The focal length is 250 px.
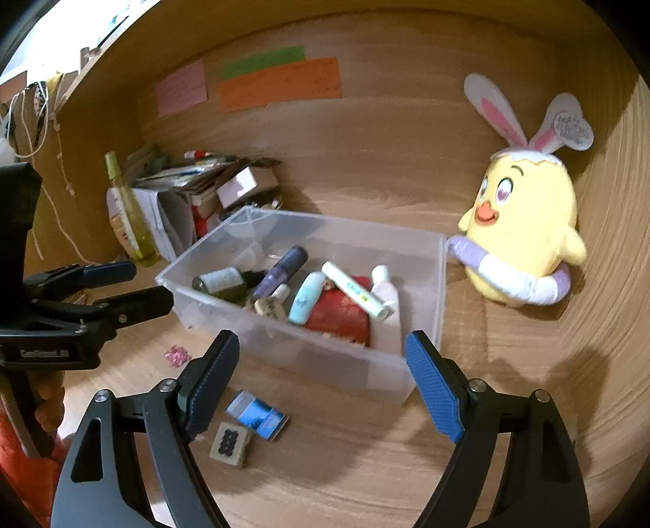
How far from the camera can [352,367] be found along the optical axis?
0.532ft

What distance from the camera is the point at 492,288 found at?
0.21 m

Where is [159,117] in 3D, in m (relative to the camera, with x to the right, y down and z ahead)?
(-0.341, -0.325, 0.380)

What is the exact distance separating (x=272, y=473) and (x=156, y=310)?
143mm

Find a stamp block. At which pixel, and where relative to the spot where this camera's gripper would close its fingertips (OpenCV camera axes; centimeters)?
(230, 442), offset (-6.8, 9.3, 1.9)

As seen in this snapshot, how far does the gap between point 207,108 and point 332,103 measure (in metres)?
0.23

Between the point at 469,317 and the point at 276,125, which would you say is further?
the point at 276,125

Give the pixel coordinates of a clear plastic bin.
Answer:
(379, 371)

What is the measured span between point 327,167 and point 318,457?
1.193ft

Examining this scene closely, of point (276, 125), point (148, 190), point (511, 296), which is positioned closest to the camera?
point (511, 296)

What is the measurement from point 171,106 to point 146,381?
0.48 metres

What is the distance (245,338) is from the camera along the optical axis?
0.21 metres

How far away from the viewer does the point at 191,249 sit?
253 millimetres

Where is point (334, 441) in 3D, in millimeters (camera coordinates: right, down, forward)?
(11, 131, 161)

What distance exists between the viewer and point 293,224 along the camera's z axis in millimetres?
307

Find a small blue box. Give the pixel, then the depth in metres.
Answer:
[256,414], 0.176 metres

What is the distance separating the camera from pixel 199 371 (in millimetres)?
78

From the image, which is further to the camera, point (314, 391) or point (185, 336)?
point (185, 336)

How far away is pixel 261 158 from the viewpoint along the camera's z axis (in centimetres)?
34.7

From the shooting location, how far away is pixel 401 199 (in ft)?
1.15
